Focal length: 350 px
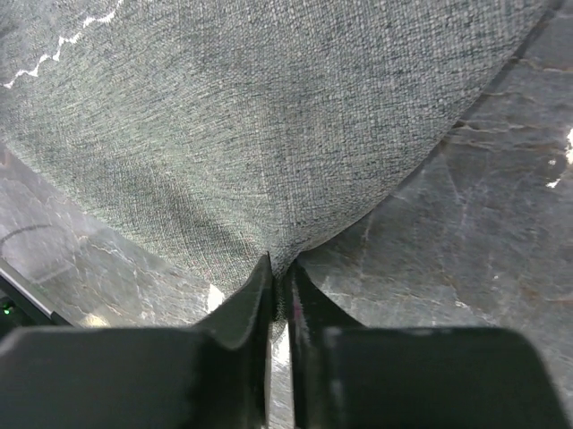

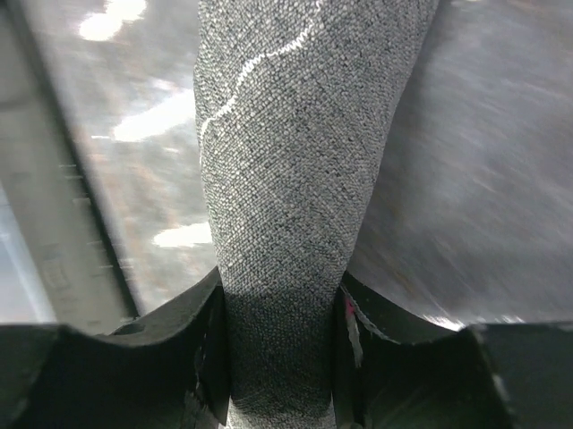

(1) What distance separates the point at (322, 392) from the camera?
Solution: 11.0 centimeters
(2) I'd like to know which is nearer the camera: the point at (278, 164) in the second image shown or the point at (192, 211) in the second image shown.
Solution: the point at (278, 164) in the second image shown
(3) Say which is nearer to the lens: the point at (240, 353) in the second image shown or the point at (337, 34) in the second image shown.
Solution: the point at (337, 34) in the second image shown
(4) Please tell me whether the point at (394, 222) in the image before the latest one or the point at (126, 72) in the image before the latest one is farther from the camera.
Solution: the point at (126, 72) in the image before the latest one
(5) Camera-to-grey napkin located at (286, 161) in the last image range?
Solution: 9.4 centimeters
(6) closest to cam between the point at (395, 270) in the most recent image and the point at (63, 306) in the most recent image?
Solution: the point at (395, 270) in the most recent image
